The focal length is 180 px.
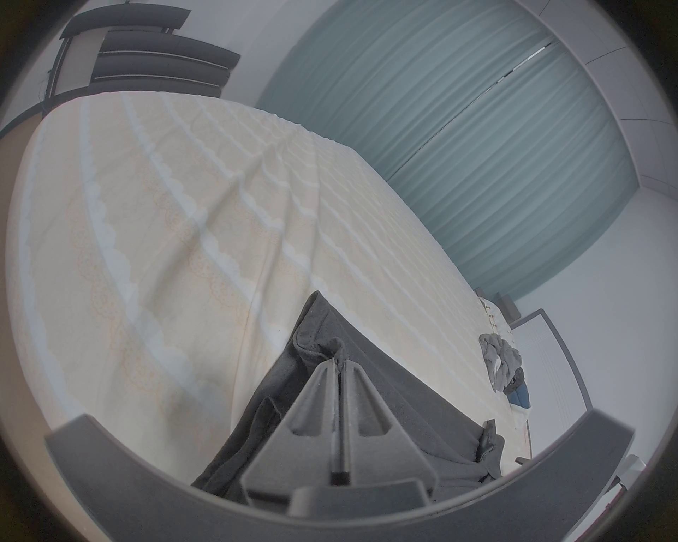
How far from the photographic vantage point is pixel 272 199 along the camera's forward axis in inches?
8.71

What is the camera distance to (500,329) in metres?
0.881

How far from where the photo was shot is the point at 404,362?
21.8 centimetres

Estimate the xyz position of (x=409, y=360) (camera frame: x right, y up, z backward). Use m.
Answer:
(0.100, -0.123, -0.227)

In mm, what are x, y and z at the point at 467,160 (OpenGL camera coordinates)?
(1006, 860, -1091)

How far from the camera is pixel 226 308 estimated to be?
0.120 metres

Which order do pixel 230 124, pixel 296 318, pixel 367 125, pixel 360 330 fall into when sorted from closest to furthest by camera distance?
pixel 296 318, pixel 360 330, pixel 230 124, pixel 367 125

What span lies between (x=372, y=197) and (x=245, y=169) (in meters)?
0.451

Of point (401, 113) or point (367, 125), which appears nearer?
point (401, 113)

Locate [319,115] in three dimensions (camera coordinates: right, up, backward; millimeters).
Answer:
(-159, 1405, -1334)

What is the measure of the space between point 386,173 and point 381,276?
1.394 metres

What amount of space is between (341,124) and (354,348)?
1.761 m

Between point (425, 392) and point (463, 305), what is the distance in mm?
613

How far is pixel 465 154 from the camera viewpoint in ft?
3.539

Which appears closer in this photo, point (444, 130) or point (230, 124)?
point (230, 124)

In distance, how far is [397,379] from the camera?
18.5 cm

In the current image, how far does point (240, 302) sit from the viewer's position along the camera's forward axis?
0.130 meters

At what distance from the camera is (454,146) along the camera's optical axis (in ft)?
3.555

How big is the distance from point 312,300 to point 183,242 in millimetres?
122

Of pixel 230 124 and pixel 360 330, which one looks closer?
pixel 360 330

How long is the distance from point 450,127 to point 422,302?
150.8 centimetres

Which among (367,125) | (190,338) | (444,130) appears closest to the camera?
(190,338)

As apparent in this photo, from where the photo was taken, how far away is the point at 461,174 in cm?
115.8
